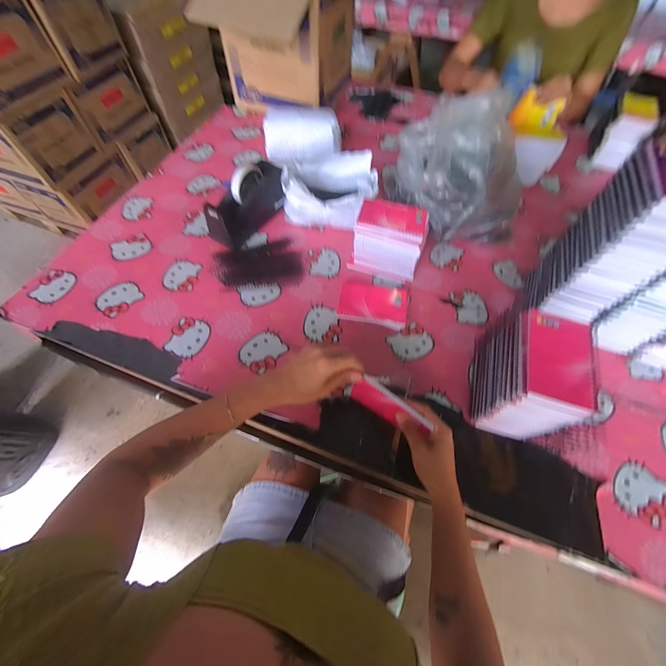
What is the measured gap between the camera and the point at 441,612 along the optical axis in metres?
0.376

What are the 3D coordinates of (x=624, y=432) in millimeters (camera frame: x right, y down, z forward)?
(491, 168, 506)

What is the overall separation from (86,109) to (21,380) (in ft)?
4.680

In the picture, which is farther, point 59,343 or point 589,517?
point 59,343

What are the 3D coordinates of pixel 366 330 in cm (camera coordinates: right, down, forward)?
(6.6, -0.4, 59.4)

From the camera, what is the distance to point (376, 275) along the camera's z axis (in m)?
0.662

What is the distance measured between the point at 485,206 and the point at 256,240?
0.504 metres

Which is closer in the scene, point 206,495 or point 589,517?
point 589,517

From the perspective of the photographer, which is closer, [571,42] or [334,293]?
[334,293]

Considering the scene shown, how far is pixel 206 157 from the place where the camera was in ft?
2.837

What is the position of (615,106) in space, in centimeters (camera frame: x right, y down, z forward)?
(79.0, -63.3, 84.1)

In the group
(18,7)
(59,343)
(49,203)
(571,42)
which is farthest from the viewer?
(49,203)

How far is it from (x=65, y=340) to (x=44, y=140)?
153.5cm

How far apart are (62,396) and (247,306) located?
142.3 cm

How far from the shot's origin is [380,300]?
0.600 m

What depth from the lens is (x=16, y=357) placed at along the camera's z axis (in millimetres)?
1456

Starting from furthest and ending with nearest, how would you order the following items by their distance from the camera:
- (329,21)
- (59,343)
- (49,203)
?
1. (49,203)
2. (329,21)
3. (59,343)

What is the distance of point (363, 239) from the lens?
2.002ft

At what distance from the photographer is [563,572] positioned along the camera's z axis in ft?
3.601

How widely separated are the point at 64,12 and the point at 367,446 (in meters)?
2.258

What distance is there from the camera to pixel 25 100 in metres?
1.322

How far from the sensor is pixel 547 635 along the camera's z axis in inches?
42.22

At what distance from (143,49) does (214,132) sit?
1.516 m
